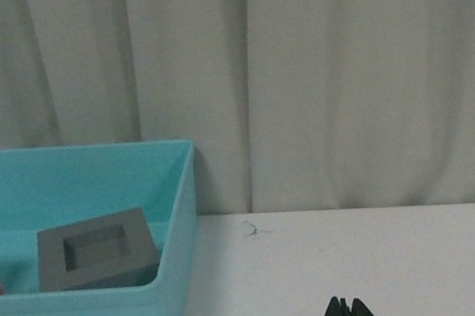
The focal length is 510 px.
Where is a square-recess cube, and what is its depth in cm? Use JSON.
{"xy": [108, 251], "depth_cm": 42.3}
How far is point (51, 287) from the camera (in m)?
0.37
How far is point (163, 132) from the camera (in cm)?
53.3
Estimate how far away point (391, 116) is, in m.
0.54
